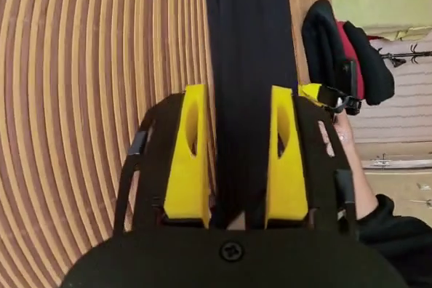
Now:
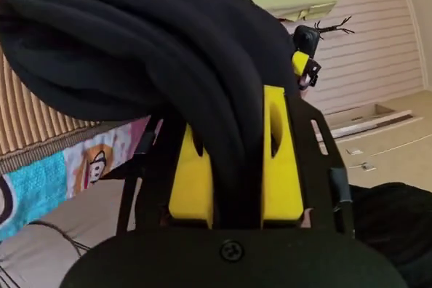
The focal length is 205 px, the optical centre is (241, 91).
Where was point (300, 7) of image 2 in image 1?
[398, 27]
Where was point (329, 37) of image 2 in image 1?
[423, 62]
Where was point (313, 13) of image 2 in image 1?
[411, 35]
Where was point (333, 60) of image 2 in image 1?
[423, 86]
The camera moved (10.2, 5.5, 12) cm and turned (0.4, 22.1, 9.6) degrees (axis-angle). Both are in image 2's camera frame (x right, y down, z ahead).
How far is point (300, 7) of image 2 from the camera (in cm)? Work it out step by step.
In image 1: (398, 27)
Lens distortion: too large to triangulate
Depth by eye ≈ 194.6 cm
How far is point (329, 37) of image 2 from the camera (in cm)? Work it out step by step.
In image 1: (423, 62)
Lens distortion: too large to triangulate
Depth by eye ≈ 233.4 cm
